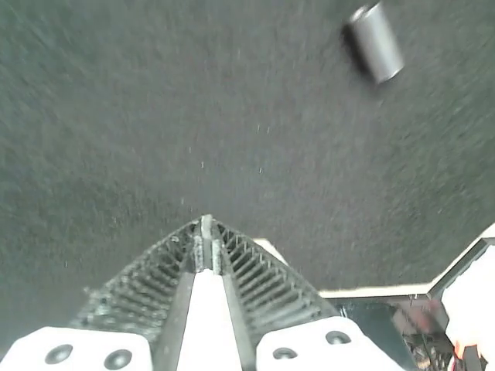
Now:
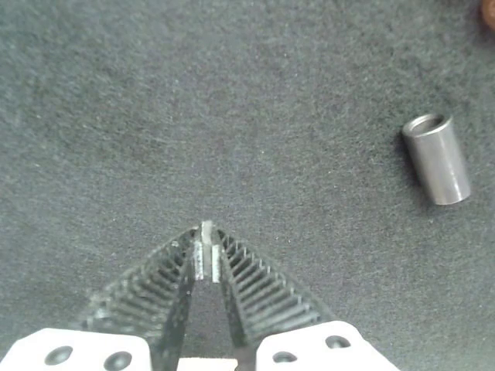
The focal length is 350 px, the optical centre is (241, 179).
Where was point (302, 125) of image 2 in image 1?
[267, 26]
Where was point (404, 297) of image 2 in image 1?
[368, 175]
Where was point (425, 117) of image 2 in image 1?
[364, 7]
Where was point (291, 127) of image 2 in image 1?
[258, 27]
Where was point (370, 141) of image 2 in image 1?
[323, 35]
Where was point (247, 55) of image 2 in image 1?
out of view
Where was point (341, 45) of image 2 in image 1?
out of view
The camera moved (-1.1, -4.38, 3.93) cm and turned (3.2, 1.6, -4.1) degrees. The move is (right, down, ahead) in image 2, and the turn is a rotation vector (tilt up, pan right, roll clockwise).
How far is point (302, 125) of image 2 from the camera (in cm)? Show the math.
Same point in image 1: (267, 26)
Lens distortion: small
Corrected for the turn = (267, 26) rotated by (-3.2, -1.6, 4.1) degrees = (267, 51)
Shift in y = 51 - 125 = -74 px
Pixels from centre = 51 - 179 = -128 px
Depth = (focal length · move down - pixels from centre · move ahead) / shift = (350 · (-4.38) - (-128) · 3.93) / (-74) = (-1533 - (-503.04)) / (-74) = -1029.96 / (-74) = 13.9 cm
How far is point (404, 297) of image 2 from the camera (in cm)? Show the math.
Same point in image 1: (368, 175)
Lens distortion: small
Corrected for the turn = (368, 175) rotated by (-3.2, -1.6, 4.1) degrees = (357, 203)
Shift in y = 203 - 297 = -94 px
Pixels from centre = 203 - 179 = 24 px
Depth = (focal length · move down - pixels from centre · move ahead) / shift = (350 · (-4.38) - 24 · 3.93) / (-94) = (-1533 - 94.32) / (-94) = -1627.32 / (-94) = 17.3 cm
